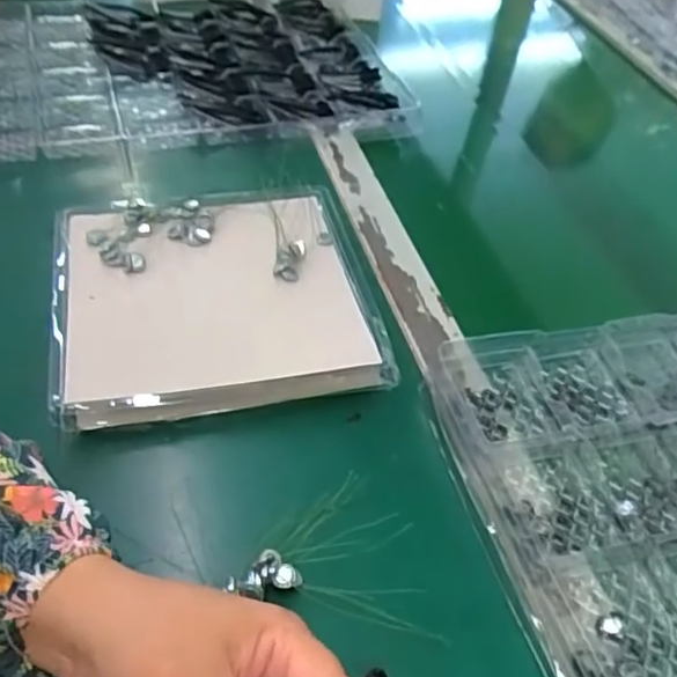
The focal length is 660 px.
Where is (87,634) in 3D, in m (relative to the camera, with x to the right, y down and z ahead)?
(-0.089, 0.105, 0.222)

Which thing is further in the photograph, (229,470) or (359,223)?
(359,223)

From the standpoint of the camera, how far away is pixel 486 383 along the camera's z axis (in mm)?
418

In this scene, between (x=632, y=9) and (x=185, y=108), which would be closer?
(x=185, y=108)

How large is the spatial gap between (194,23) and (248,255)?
46.4 cm

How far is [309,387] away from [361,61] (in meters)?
0.49

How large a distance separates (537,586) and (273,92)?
0.54 meters

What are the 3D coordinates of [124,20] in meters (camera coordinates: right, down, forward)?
(-0.250, -0.368, 0.794)

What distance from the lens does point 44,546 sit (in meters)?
0.25

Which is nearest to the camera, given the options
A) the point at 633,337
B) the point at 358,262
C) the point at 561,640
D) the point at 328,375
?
the point at 561,640

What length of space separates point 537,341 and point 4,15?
716 millimetres

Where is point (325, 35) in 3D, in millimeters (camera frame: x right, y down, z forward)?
(-16, -358, 819)

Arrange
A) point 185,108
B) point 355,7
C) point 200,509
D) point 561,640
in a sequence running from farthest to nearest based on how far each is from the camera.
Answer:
1. point 355,7
2. point 185,108
3. point 200,509
4. point 561,640

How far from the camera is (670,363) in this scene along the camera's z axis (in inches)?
18.17

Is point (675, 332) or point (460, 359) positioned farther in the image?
point (675, 332)

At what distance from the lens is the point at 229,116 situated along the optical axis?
0.66 meters

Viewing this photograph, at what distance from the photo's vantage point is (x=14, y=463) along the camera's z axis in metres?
0.29

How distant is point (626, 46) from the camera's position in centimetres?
96.0

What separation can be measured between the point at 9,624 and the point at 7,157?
0.46m

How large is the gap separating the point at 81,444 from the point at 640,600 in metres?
0.32

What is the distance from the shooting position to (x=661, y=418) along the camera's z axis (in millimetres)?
414

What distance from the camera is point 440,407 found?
0.41m

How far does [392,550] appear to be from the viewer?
38.1 centimetres
